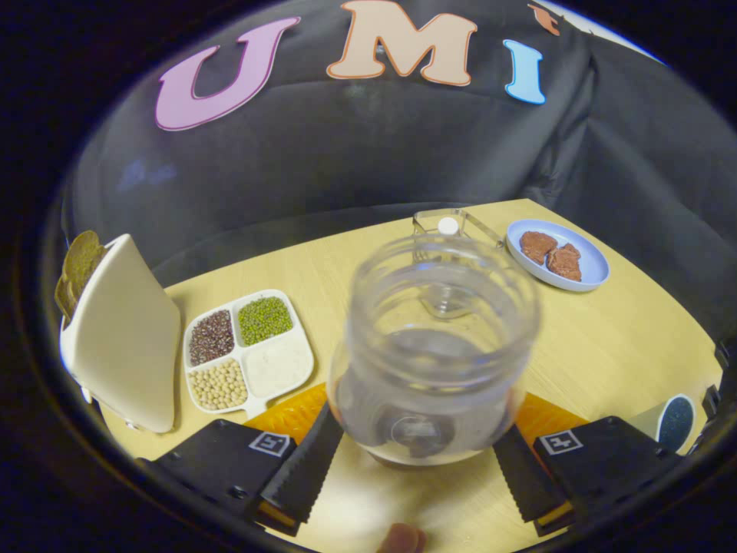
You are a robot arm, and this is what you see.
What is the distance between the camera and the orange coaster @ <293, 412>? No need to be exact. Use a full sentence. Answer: From where the picture was taken, the orange coaster @ <293, 412> is about 104 mm away.
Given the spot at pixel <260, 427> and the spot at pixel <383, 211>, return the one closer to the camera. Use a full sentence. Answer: The nearer to the camera, of the spot at pixel <260, 427> and the spot at pixel <383, 211>, is the spot at pixel <260, 427>.
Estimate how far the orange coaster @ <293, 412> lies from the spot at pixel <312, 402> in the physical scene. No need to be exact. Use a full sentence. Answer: The estimated distance from the orange coaster @ <293, 412> to the spot at pixel <312, 402> is 13 mm.
